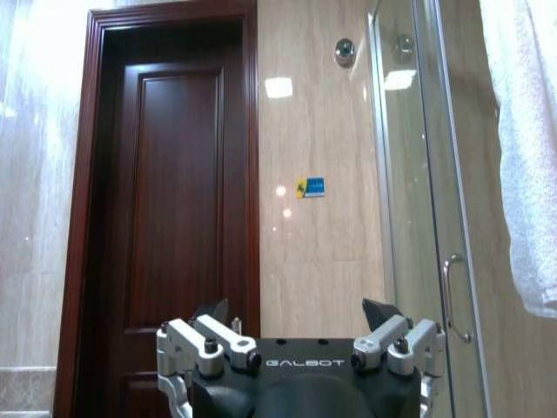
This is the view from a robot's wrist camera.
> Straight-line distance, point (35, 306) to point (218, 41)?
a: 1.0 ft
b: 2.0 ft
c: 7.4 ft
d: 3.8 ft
d
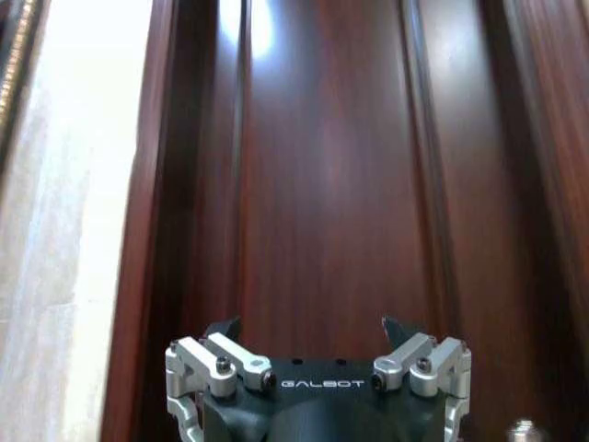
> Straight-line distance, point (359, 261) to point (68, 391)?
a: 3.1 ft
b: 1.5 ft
b
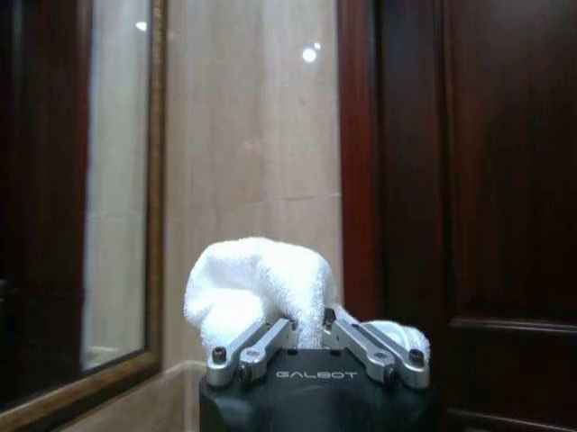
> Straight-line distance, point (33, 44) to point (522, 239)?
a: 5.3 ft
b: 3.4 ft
a
